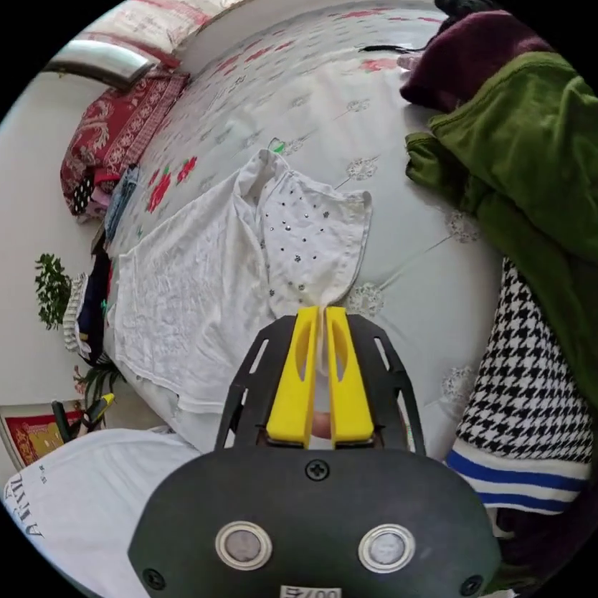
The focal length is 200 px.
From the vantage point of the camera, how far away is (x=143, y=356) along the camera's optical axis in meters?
0.449

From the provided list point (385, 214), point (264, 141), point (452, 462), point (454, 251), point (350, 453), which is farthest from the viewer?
point (264, 141)

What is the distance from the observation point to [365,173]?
0.741ft

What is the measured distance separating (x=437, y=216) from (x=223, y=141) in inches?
20.79

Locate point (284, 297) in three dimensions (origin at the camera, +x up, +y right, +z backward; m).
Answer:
(0.002, -0.017, -0.237)

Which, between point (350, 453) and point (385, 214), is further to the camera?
point (385, 214)

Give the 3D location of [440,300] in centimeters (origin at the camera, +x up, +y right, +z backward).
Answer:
(0.1, 14.2, -17.2)

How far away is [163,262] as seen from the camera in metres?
0.434

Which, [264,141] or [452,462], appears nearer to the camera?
[452,462]

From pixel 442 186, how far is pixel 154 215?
0.763m

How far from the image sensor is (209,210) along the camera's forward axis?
0.356 m

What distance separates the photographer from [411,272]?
0.621ft

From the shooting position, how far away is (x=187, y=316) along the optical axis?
344 mm

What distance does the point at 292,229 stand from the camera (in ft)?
0.823

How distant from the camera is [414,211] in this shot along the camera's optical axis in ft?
0.634

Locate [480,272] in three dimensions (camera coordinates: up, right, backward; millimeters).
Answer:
(31, 184, -154)

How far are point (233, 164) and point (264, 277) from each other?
0.300 m

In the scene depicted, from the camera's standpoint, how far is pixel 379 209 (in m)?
0.213

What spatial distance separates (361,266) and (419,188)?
121 millimetres

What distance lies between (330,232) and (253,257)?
0.347 feet

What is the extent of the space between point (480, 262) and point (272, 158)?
1.038 ft

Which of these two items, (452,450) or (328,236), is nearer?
(452,450)

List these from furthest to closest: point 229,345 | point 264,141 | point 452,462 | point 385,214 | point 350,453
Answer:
1. point 264,141
2. point 229,345
3. point 385,214
4. point 452,462
5. point 350,453
